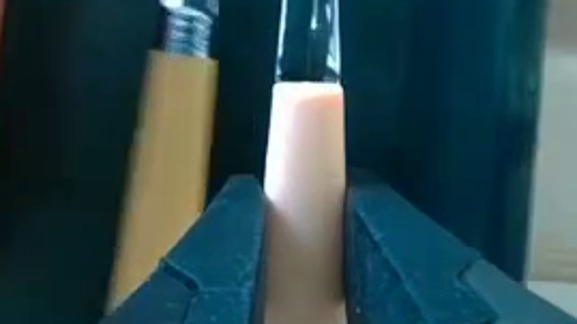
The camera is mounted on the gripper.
Between the spot at pixel (558, 123) and the spot at pixel (324, 211), the more distant from the lens is the spot at pixel (558, 123).
The spot at pixel (299, 99) appears at a camera distance of 9.9cm.
A straight line from the spot at pixel (284, 280) to the spot at pixel (324, 211) would be 1.1cm long.
